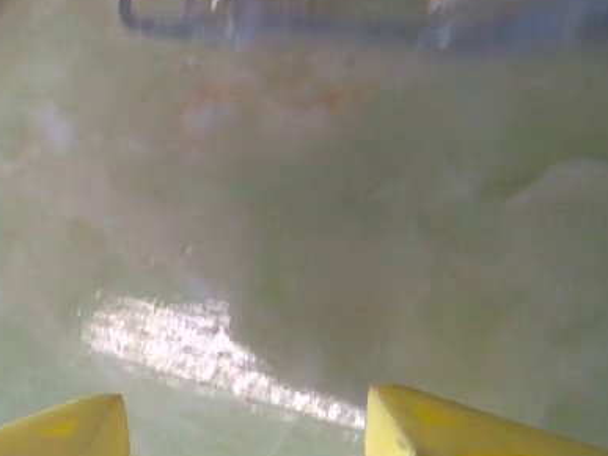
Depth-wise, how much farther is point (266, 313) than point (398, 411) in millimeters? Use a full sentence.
How much farther point (266, 313) is than point (398, 411) from the camera: 32 mm.

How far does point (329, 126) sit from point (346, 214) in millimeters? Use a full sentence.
The actual distance between point (346, 214) and point (329, 126) is close to 16 mm.

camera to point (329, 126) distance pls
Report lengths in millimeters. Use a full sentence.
The range from the camera to point (329, 126) is 106 mm.

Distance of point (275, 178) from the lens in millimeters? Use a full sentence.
Along the camera's viewing axis, point (275, 178) is 110 mm out.

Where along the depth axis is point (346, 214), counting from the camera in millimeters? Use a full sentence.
In this image, the depth of point (346, 214) is roughly 108 mm.

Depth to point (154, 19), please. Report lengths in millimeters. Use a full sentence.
Point (154, 19) appears at a camera distance of 109 mm.

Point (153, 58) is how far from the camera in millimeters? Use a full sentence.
The distance from the camera to point (153, 58) is 111 mm.

